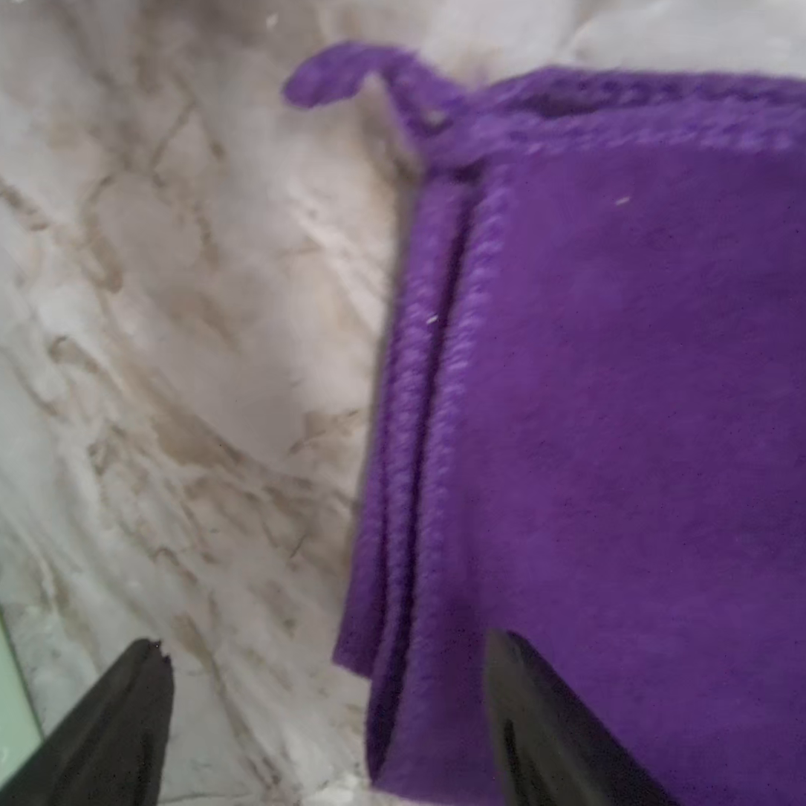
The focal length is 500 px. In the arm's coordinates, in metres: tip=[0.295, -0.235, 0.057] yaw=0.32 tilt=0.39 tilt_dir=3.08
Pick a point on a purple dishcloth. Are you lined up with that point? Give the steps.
Purple dishcloth: pixel (711, 463)
Spot straight below the gripper: (380, 541)
Error right in the picture ~ 0.065 m
Error up in the picture ~ 0.031 m
Picture right, in the arm's axes = (cos(yaw), sin(yaw)) = (cos(0.32), sin(0.32)) = (0.949, 0.315)
Picture up, in the arm's axes = (-sin(yaw), cos(yaw)) = (-0.315, 0.949)
Move = error right * picture right + error up * picture up = 0.065 * (0.949, 0.315) + 0.031 * (-0.315, 0.949) = (0.052, 0.050) m
Target = tip + move = (0.295, -0.235) + (0.052, 0.050) = (0.347, -0.185) m
Length of the move = sqrt(0.052**2 + 0.050**2) = 0.072 m
Lined up (within 0.02 m)? 0.072 >= 0.02, so no
